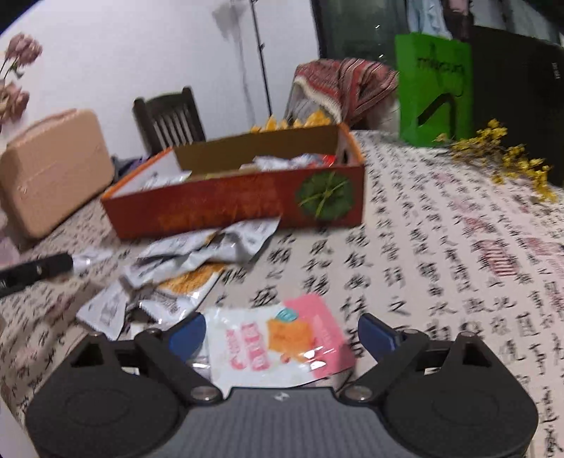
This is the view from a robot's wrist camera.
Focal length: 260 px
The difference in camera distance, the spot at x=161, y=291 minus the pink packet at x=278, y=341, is 2.8 cm.
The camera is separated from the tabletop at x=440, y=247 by 22.6 cm.
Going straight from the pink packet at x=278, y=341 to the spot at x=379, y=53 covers 211.7 cm.
